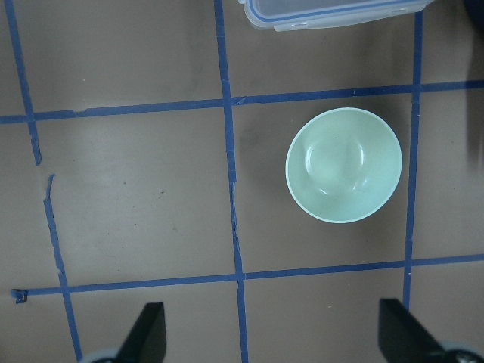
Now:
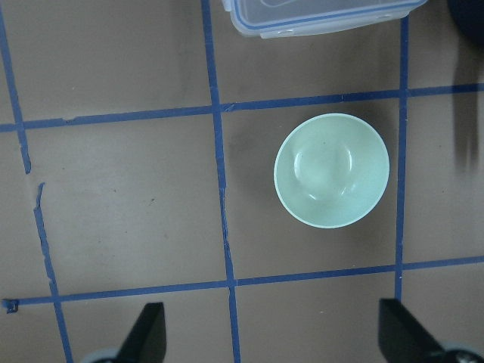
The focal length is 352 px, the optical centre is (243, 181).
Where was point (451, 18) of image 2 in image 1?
[467, 12]
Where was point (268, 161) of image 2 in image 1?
[279, 155]
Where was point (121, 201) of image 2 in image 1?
[131, 194]
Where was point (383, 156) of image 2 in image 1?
[396, 152]
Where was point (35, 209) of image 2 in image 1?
[45, 201]
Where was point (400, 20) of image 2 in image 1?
[414, 14]
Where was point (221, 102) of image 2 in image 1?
[232, 95]
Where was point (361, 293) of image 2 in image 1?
[370, 288]
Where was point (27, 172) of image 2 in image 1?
[37, 164]
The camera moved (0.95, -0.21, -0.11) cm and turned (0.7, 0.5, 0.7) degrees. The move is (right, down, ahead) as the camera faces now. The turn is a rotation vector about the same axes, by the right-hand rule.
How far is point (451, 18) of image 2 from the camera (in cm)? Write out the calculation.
In image 1: (467, 12)
Lens distortion: small
Without the rotation = (467, 12) rotated by (-0.7, -0.5, -0.7) degrees = (459, 15)
Parallax in x = 459 - 451 = 8 px, too small to triangulate
Depth by eye ≈ 42.9 cm
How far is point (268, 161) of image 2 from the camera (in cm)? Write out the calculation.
In image 1: (279, 155)
Lens distortion: small
Without the rotation = (279, 155) rotated by (-0.7, -0.5, -0.7) degrees = (276, 159)
Parallax in x = 276 - 268 = 8 px, too small to triangulate
Depth by eye ≈ 46.2 cm
